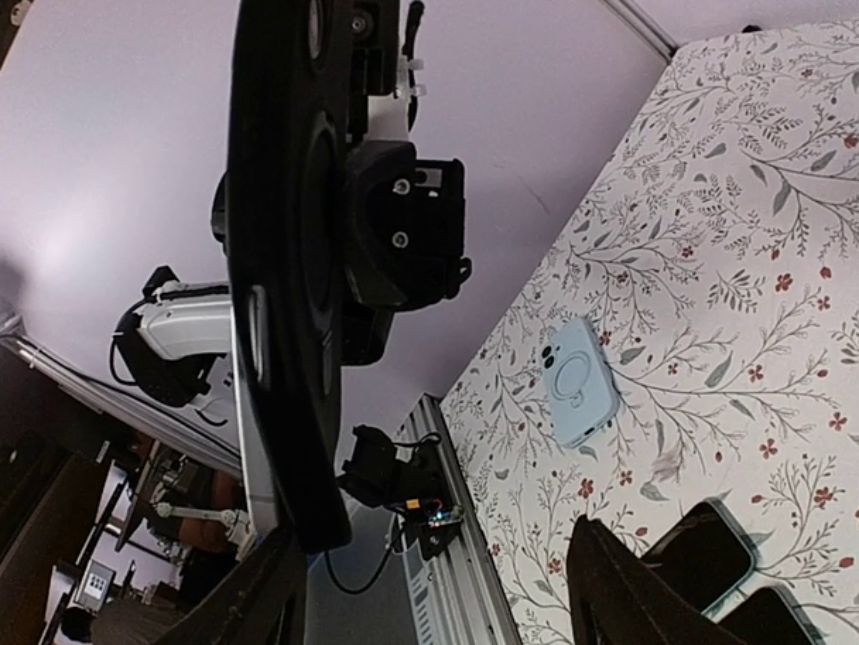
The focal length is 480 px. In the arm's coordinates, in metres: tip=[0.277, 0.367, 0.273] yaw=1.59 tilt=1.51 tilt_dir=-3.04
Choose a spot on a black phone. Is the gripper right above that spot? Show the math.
Black phone: at (702, 559)
Going straight down, the gripper lands at: (813, 622)
Gap right in the image: about -0.050 m
Gap up in the image: about 0.080 m
Image right, in the arm's axes = (cos(yaw), sin(yaw)) = (cos(1.59), sin(1.59)) = (-0.019, 1.000)
Image up, in the arm's axes = (-sin(yaw), cos(yaw)) = (-1.000, -0.019)
Move = gap right * image right + gap up * image up = -0.050 * (-0.019, 1.000) + 0.080 * (-1.000, -0.019) = (-0.079, -0.052) m
New position = tip + move = (0.277, 0.367) + (-0.079, -0.052) = (0.198, 0.315) m
Length of the move = sqrt((-0.079)^2 + (-0.052)^2) = 0.095 m
Lined up (within 0.02 m)? 0.095 >= 0.02, so no
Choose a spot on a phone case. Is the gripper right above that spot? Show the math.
Phone case: at (584, 396)
Going straight down, the gripper lands at: (813, 622)
Gap right in the image: about -0.094 m
Gap up in the image: about 0.291 m
Image right, in the arm's axes = (cos(yaw), sin(yaw)) = (cos(1.59), sin(1.59)) = (-0.019, 1.000)
Image up, in the arm's axes = (-sin(yaw), cos(yaw)) = (-1.000, -0.019)
Move = gap right * image right + gap up * image up = -0.094 * (-0.019, 1.000) + 0.291 * (-1.000, -0.019) = (-0.289, -0.100) m
New position = tip + move = (0.277, 0.367) + (-0.289, -0.100) = (-0.012, 0.267) m
Length of the move = sqrt((-0.289)^2 + (-0.100)^2) = 0.306 m
Lined up (within 0.02 m)? 0.306 >= 0.02, so no
